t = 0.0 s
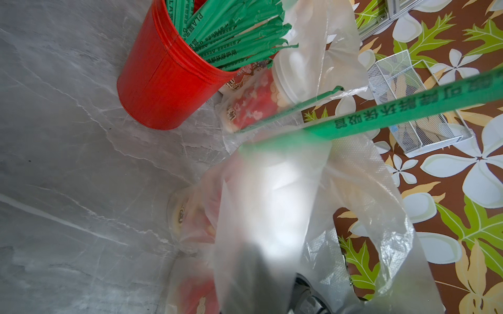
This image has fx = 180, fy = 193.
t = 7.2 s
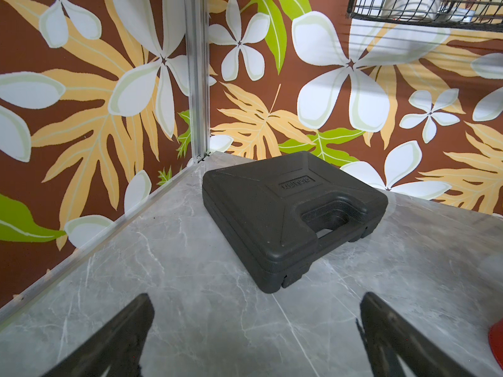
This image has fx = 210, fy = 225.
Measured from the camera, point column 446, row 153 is 17 inches away.
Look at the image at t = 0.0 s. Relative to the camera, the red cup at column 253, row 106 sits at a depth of 13 inches.
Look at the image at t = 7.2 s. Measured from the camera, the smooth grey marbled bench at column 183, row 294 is 9 inches away.
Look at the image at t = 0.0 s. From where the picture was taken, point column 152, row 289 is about 9 inches away.
